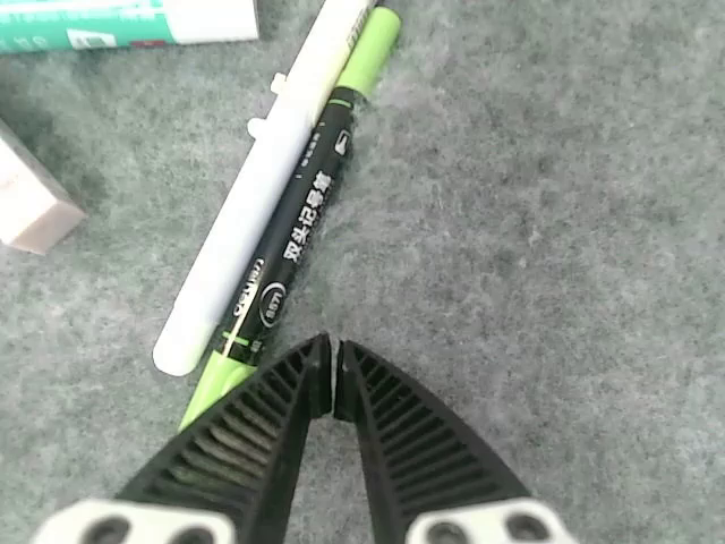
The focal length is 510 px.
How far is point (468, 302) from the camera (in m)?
0.14
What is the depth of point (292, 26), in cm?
14.2
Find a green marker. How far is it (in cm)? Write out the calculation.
Pixel: (253, 314)
Opposite edges: (274, 213), (312, 232)
Size in the image = √((312 - 274)² + (232 - 213)²) = 42 px
True size ≈ 1.1 cm
Depth = focal length · true size / size in the image = 510 · 1.1 / 42 = 13.4 cm
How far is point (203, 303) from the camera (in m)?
0.13
